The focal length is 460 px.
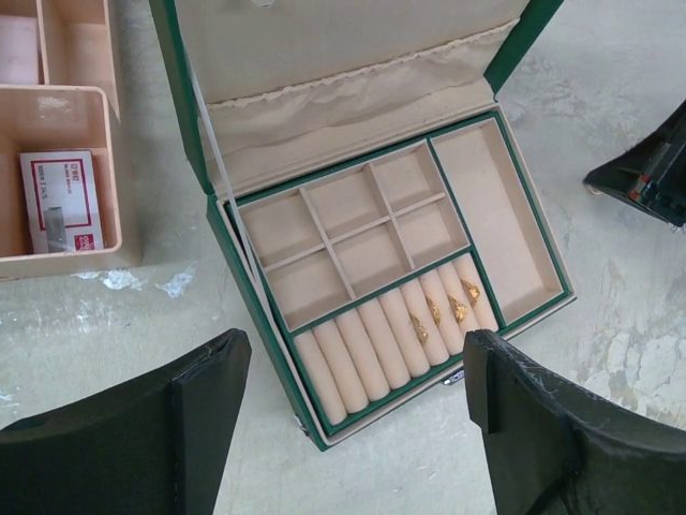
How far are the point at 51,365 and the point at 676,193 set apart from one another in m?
0.460

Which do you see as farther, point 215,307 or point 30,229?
point 215,307

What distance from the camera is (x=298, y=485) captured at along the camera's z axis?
1.093 feet

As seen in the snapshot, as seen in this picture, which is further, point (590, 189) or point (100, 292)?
point (590, 189)

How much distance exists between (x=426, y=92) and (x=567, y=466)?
0.292m

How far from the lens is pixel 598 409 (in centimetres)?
8.0

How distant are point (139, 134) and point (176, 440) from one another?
0.281 meters

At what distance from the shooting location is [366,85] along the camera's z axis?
0.272 meters

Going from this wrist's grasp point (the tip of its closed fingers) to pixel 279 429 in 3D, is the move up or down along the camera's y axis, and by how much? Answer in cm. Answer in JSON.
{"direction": "down", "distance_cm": 9.7}

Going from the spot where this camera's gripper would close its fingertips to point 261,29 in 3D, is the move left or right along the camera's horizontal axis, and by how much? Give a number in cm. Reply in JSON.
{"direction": "left", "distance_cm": 4.2}

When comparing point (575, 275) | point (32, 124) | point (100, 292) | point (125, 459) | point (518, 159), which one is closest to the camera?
point (125, 459)

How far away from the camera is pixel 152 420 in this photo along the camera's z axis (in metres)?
0.088

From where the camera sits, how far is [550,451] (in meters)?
0.079

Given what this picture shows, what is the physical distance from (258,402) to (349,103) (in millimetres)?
212

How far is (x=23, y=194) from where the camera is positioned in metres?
0.294

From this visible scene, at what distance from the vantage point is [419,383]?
303 mm

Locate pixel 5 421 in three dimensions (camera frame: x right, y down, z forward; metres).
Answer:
(-0.200, 0.098, 0.291)

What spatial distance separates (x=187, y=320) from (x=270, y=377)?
70 mm

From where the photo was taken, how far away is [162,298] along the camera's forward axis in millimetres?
321

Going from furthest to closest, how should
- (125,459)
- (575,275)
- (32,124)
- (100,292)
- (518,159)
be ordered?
1. (575,275)
2. (518,159)
3. (100,292)
4. (32,124)
5. (125,459)

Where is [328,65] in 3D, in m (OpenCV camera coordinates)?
(-0.007, -0.103, 0.249)

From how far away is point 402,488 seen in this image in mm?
354

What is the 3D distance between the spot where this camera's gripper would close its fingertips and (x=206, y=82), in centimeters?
14.6

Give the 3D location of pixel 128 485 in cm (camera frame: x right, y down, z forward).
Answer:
(-3.6, 3.8, 8.0)

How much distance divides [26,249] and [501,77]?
0.333 meters

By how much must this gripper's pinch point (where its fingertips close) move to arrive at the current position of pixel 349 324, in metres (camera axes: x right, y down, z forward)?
(-0.001, 0.017, 0.151)

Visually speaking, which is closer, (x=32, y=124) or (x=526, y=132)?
(x=32, y=124)
